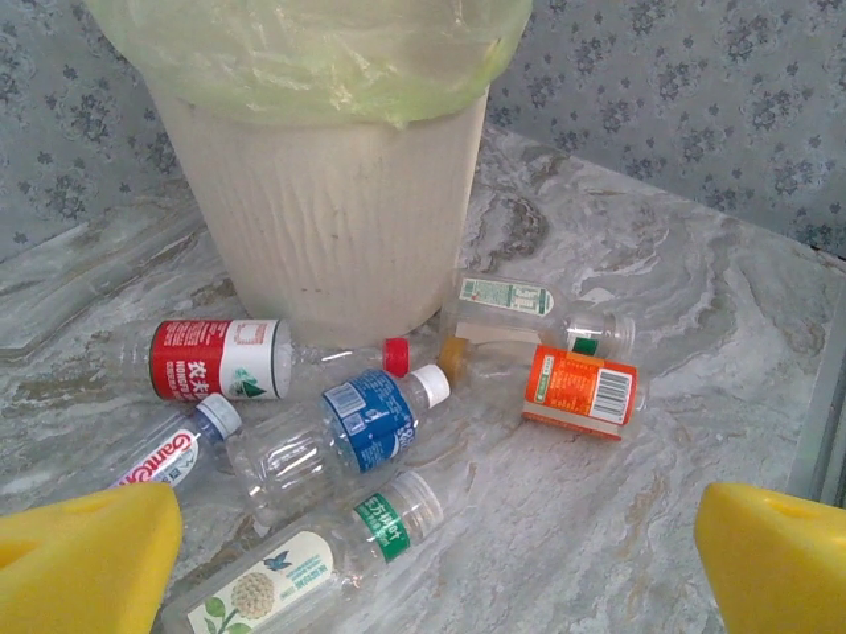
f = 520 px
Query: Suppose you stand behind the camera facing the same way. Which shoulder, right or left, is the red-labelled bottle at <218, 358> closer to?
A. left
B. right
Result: A
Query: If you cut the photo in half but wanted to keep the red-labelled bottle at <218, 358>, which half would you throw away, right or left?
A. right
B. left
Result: A
